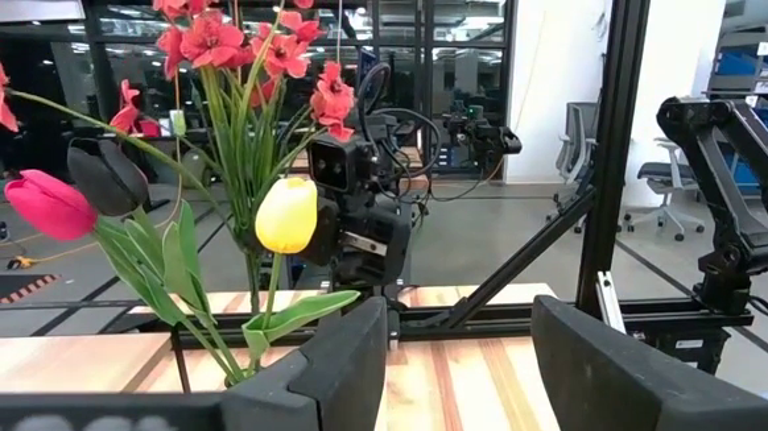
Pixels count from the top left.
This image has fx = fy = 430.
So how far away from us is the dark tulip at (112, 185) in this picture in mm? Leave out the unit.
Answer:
261
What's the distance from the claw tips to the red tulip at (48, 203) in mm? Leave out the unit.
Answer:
278
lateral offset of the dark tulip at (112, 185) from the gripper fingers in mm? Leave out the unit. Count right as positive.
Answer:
-203
